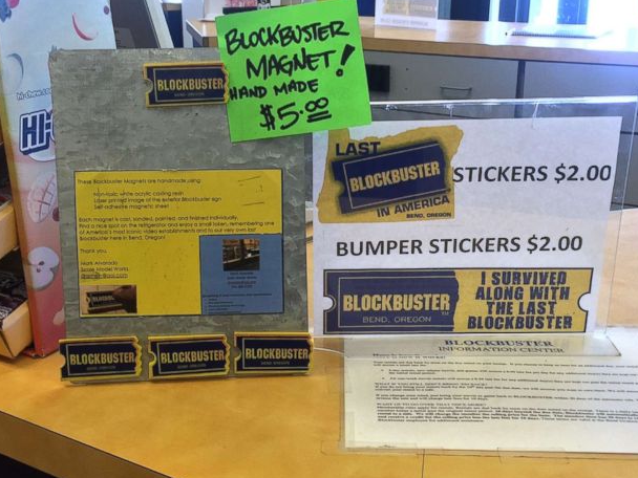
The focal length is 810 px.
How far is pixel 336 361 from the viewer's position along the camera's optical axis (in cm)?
82

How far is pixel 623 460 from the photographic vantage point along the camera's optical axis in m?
0.66

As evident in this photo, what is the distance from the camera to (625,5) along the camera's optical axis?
16.4 feet

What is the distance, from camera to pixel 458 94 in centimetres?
299

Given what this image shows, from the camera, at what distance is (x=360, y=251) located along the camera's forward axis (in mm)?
817

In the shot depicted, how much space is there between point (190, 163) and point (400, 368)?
0.92 feet

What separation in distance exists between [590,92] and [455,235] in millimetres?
2129

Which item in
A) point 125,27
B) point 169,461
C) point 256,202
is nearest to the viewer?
point 169,461

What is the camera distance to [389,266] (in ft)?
2.69

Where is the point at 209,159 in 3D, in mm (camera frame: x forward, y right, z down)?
(759, -103, -74)

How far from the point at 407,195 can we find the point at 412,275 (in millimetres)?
81

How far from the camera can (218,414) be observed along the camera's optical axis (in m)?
0.72

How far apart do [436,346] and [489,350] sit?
0.05 m

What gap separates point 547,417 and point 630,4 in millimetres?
4828

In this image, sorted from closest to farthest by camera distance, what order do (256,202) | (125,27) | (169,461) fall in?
1. (169,461)
2. (256,202)
3. (125,27)

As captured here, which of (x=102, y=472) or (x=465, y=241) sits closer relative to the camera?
(x=102, y=472)

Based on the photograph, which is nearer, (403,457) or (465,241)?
(403,457)

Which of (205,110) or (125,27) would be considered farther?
(125,27)

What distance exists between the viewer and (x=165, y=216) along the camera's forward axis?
0.77m

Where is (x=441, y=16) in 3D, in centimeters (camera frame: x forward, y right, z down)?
(515, 76, -139)

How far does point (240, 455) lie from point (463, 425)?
7.6 inches

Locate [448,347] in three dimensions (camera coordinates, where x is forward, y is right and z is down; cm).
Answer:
(82, 13, 11)

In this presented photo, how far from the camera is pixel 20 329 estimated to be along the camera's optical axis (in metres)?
0.80
